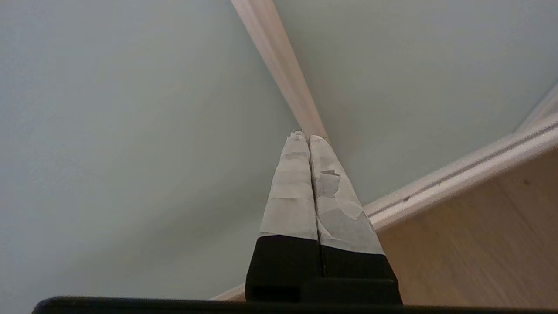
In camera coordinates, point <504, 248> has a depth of 26.1 in.
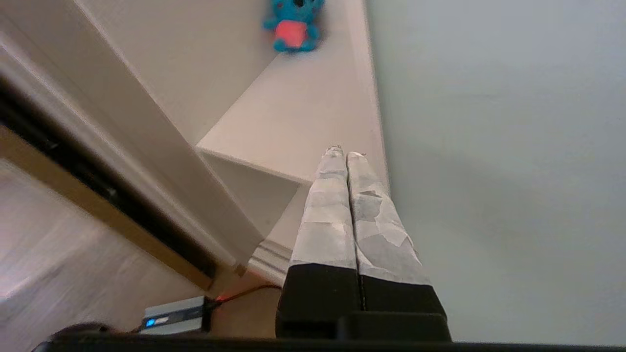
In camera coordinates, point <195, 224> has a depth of 34.2 in.
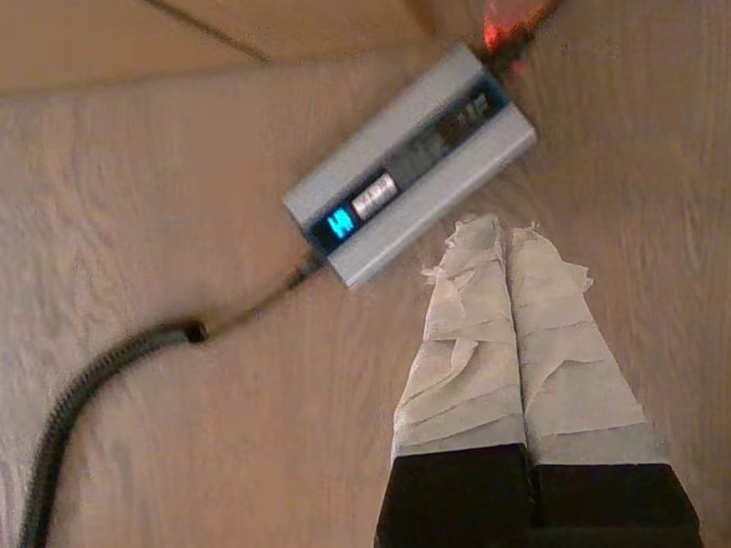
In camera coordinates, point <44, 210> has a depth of 28.0 in.
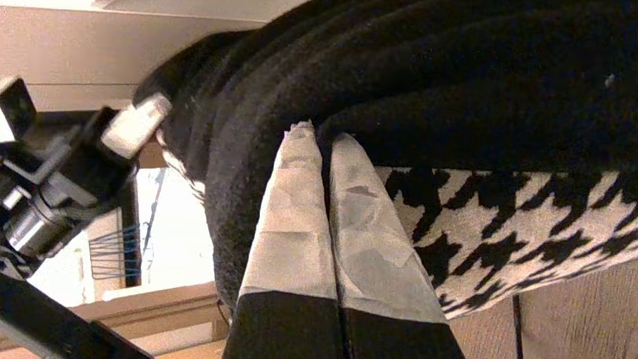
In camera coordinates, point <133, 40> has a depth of 21.0 in.
